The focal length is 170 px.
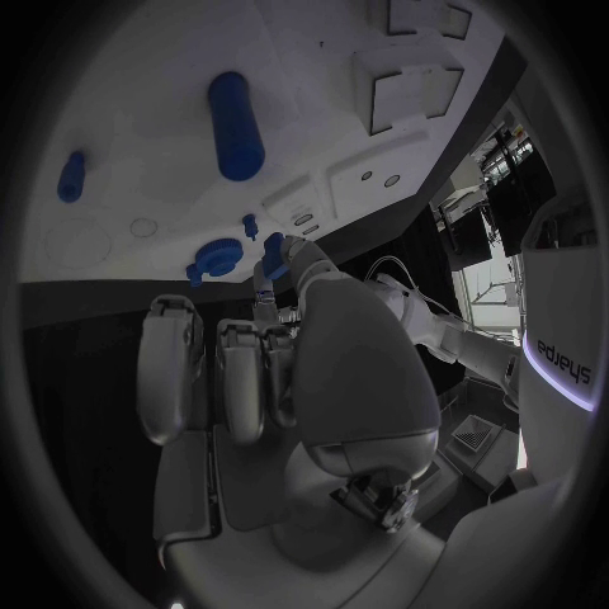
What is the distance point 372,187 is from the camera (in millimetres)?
180

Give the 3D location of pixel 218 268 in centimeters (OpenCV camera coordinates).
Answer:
(-10.3, -3.6, 19.9)

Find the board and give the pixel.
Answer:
(152, 76)

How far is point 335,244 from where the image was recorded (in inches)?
15.61

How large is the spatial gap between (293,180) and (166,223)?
115 mm

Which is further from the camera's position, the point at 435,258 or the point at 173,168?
the point at 435,258

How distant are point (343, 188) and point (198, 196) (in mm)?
142

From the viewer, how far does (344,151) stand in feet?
0.403

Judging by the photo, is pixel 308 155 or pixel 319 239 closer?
pixel 308 155

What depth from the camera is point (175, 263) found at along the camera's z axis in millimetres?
168

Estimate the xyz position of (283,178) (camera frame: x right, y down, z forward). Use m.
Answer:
(-0.015, -0.088, 0.132)

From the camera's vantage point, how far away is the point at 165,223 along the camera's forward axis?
10.9 cm

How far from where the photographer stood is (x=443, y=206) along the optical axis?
1090 millimetres

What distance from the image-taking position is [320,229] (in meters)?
0.260

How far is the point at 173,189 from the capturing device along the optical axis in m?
0.076

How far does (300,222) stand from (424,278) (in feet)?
4.677

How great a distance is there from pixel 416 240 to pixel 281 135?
1.537 m

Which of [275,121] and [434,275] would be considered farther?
[434,275]
